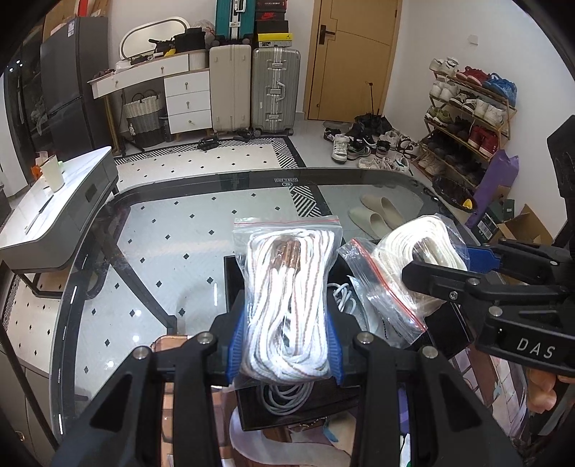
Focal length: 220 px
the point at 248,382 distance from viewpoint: 94 millimeters
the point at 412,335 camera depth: 111 millimeters
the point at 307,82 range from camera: 1713 millimeters
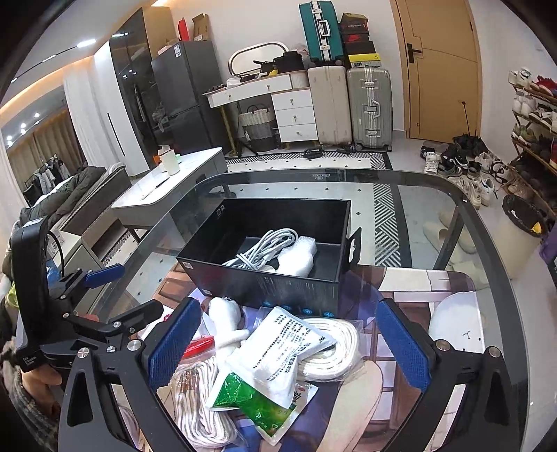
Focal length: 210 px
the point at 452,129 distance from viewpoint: 1484 millimeters
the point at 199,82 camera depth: 1534 millimeters
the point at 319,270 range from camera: 262 millimeters
